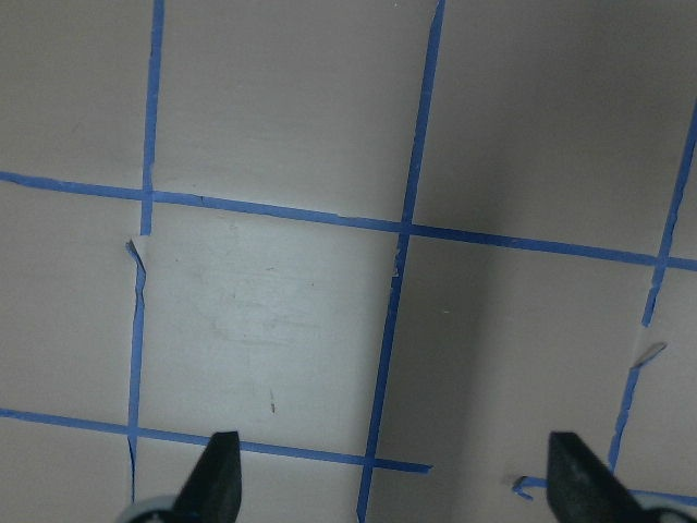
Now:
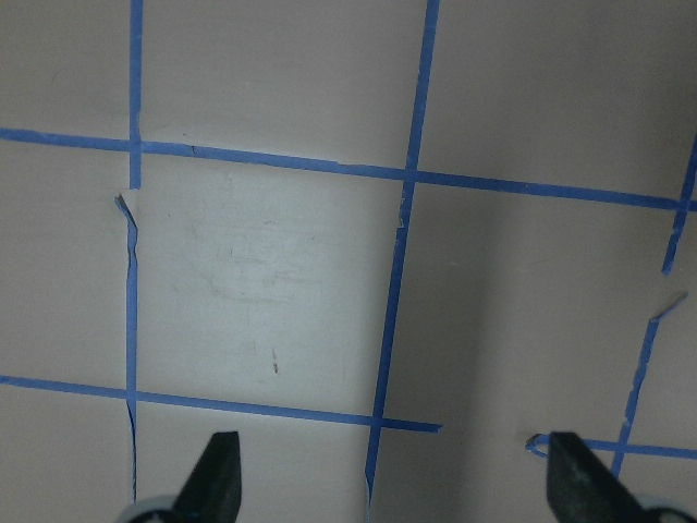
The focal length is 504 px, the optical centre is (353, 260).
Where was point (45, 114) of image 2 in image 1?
[63, 164]
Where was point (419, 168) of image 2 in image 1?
[414, 221]
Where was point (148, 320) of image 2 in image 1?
[152, 359]
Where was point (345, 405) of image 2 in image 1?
[339, 445]
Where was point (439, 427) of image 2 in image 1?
[429, 468]
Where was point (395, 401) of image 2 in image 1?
[388, 442]
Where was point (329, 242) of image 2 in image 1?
[327, 289]
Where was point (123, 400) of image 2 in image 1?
[124, 436]
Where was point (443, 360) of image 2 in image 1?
[434, 403]
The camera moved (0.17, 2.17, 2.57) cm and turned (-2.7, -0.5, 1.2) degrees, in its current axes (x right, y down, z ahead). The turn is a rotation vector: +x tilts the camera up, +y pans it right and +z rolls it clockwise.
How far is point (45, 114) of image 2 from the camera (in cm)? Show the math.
Match in image 1: (63, 164)
Lens distortion: small
Corrected for the turn = (63, 164) rotated by (2.7, 0.5, -1.2) degrees = (64, 146)
Shift in y = 146 - 114 = 32 px
Pixels from centre = 146 - 260 = -114 px
Depth = (focal length · move down - pixels from centre · move ahead) / shift = (504 · 2.17 - (-114) · 2.57) / 32 = (1093.68 - (-292.98)) / 32 = 1386.66 / 32 = 43.3 cm
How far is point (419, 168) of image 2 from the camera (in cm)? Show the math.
Match in image 1: (414, 221)
Lens distortion: small
Corrected for the turn = (414, 221) rotated by (2.7, 0.5, -1.2) degrees = (418, 196)
Shift in y = 196 - 168 = 28 px
Pixels from centre = 196 - 260 = -64 px
Depth = (focal length · move down - pixels from centre · move ahead) / shift = (504 · 2.17 - (-64) · 2.57) / 28 = (1093.68 - (-164.48)) / 28 = 1258.16 / 28 = 44.9 cm
